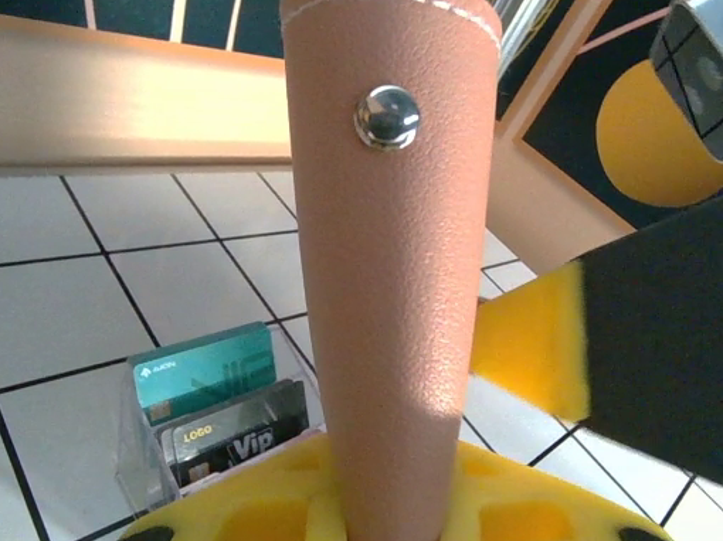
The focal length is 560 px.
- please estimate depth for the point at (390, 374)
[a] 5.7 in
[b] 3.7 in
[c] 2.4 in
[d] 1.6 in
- [c]
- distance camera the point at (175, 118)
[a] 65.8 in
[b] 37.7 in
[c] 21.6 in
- [c]
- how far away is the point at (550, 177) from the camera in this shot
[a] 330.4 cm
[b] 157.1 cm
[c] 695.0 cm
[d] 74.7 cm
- [d]
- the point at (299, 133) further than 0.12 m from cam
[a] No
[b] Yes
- [a]
